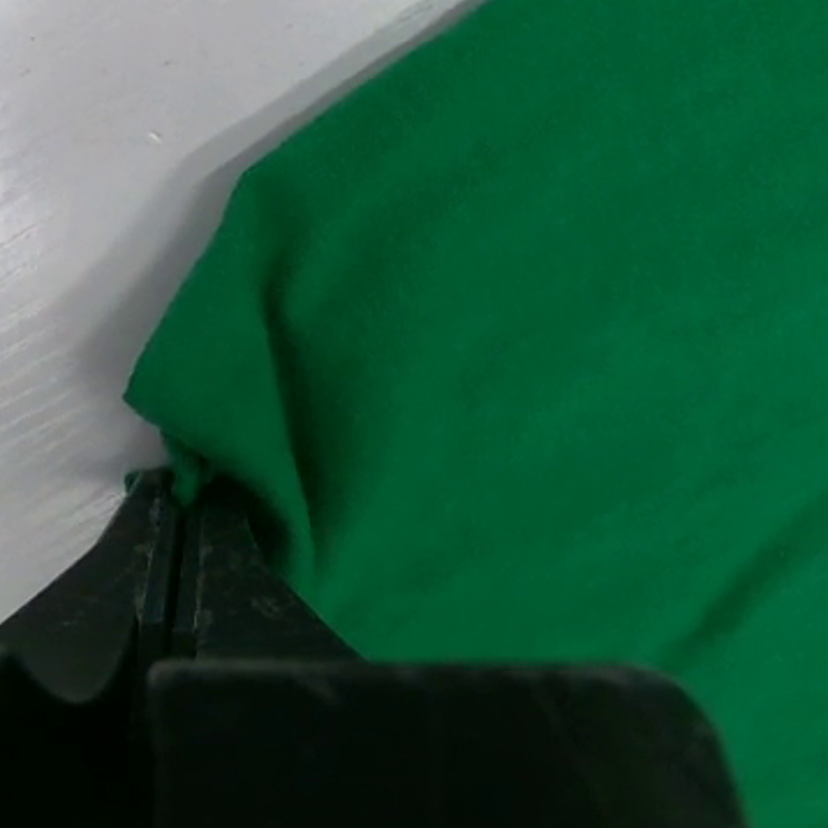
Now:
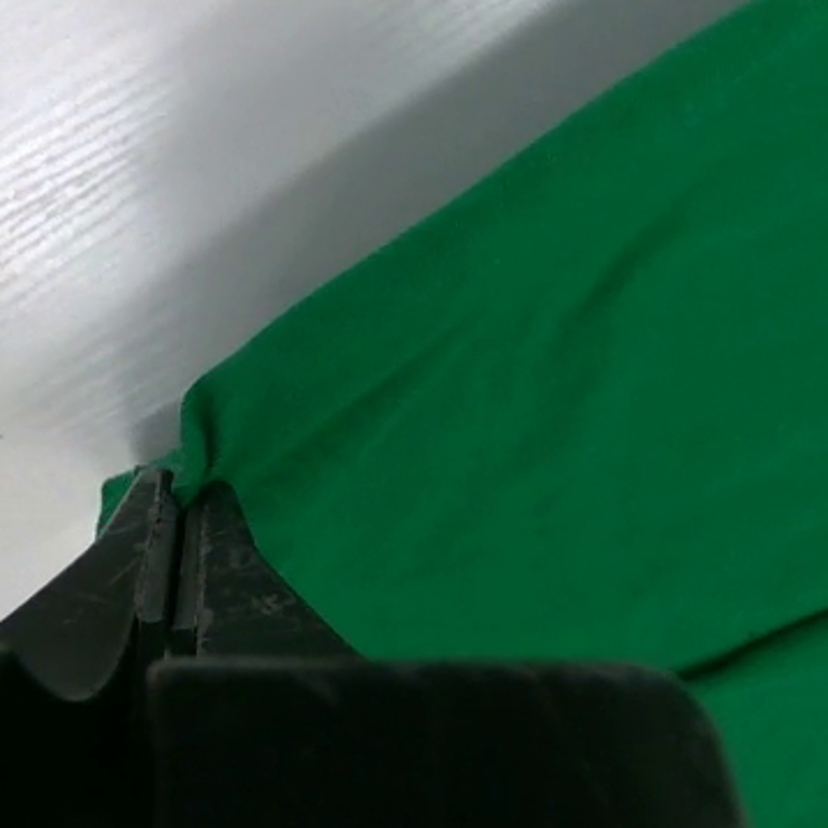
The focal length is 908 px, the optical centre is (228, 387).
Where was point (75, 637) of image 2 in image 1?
on the gripper
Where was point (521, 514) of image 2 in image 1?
hidden
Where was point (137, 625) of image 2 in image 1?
on the gripper
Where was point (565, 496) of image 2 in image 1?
hidden
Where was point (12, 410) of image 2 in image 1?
out of view
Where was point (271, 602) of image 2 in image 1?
on the gripper
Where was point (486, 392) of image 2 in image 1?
hidden
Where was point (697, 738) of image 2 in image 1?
on the gripper
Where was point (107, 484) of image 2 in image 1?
hidden
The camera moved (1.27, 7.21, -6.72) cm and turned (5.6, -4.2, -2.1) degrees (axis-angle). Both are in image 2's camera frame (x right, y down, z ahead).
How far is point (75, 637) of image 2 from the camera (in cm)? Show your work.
In image 1: it moves with the camera, so can't triangulate
Depth ≈ 8.1 cm
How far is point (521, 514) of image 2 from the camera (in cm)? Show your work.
In image 1: hidden, so can't triangulate
Depth ≈ 23.2 cm
